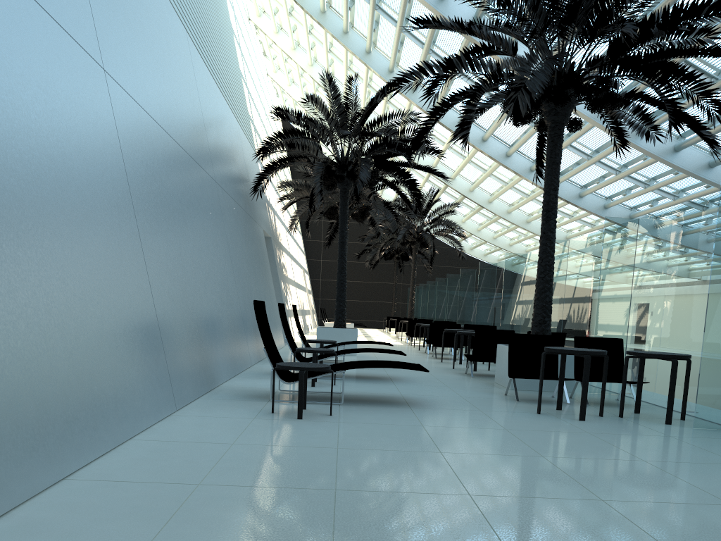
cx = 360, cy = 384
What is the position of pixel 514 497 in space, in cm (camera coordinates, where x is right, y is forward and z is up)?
(94, 374, -69)

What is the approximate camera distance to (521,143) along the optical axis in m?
19.1

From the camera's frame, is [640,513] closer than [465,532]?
No

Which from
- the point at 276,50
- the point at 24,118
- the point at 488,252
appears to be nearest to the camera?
the point at 24,118

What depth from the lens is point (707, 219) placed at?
7.37m

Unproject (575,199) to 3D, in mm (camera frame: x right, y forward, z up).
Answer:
(7348, 20971, 6344)

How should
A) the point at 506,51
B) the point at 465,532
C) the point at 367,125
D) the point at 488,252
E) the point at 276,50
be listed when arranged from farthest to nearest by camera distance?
the point at 488,252 → the point at 276,50 → the point at 367,125 → the point at 506,51 → the point at 465,532

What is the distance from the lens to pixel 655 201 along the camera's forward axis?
64.4 feet

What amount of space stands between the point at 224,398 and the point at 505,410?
3309 millimetres

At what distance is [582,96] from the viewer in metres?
8.73

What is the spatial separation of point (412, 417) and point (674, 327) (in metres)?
4.01

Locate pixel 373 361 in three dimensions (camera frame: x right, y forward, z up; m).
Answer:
(0.17, 7.84, 0.30)

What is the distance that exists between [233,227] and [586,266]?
6.60m

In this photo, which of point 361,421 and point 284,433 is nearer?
point 284,433

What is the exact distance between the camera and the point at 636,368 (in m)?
8.99

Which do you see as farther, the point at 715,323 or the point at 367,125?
the point at 367,125

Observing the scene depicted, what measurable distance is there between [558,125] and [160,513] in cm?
879

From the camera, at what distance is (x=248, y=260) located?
1300cm

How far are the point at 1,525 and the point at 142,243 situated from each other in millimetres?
3725

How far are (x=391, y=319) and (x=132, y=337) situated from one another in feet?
85.3

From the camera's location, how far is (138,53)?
7.07m

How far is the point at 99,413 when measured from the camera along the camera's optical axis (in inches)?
170

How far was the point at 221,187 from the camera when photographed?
442 inches
